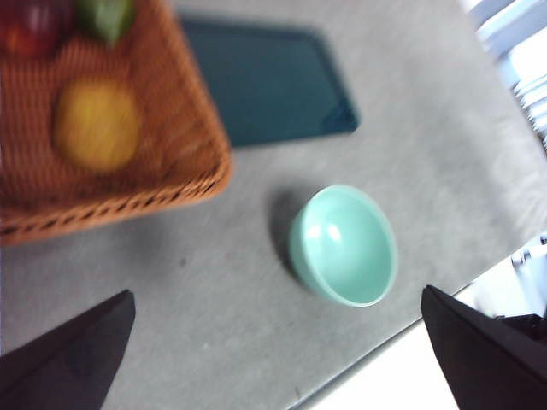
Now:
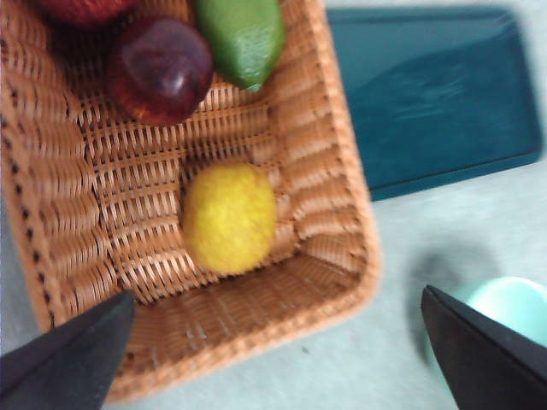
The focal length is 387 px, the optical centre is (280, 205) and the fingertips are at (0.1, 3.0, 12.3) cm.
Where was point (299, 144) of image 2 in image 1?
[157, 90]
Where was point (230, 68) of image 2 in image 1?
[90, 23]
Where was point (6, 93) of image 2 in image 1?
out of view
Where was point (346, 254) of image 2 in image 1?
[204, 161]
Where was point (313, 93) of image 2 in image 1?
[161, 49]
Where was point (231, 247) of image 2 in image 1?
[98, 137]
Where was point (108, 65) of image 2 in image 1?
out of view
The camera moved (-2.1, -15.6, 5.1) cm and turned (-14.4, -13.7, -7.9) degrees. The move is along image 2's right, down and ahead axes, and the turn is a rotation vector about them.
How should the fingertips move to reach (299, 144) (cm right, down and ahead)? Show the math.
Match in image 1: (157, 90)
Lens distortion: small
With the camera's turn undone = (157, 90) rotated by (14.4, 13.7, 7.9) degrees = (270, -30)
Parallax in y = -30 - 144 = -174 px
Pixels from centre = -30 - 205 = -235 px
Depth = (focal length * move down - pixels from centre * move ahead) / parallax = (387 * (-15.6) - (-235) * 5.1) / (-174) = (-6037.2 - (-1198.5)) / (-174) = -4838.7 / (-174) = 27.8 cm
Right of the camera = (x - centre x) * depth / focal length = (299 - 280) * 27.8 / 387 = 1.4 cm
Down from the camera = (y - centre y) * depth / focal length = (144 - 205) * 27.8 / 387 = -4.4 cm
Offset = (right, down, depth) - fingertips = (1.4, -4.4, 27.8) - (0.1, 3.0, 12.3) = (1.3, -7.4, 15.5) cm
Would closing now pinch that exact spot? no
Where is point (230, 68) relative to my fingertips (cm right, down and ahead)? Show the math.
Match in image 1: (90, 23)
Lens distortion: small
With the camera's turn undone = (90, 23) rotated by (14.4, 13.7, 7.9) degrees = (208, -114)
Parallax in y = -114 - 68 = -182 px
Pixels from centre = -114 - 205 = -319 px
Depth = (focal length * move down - pixels from centre * move ahead) / parallax = (387 * (-15.6) - (-319) * 5.1) / (-182) = (-6037.2 - (-1626.9)) / (-182) = -4410.3 / (-182) = 24.2 cm
Right of the camera = (x - centre x) * depth / focal length = (230 - 280) * 24.2 / 387 = -3.1 cm
Down from the camera = (y - centre y) * depth / focal length = (68 - 205) * 24.2 / 387 = -8.6 cm
Offset = (right, down, depth) - fingertips = (-3.1, -8.6, 24.2) - (0.1, 3.0, 12.3) = (-3.2, -11.6, 11.9) cm
Would closing now pinch that exact spot? no
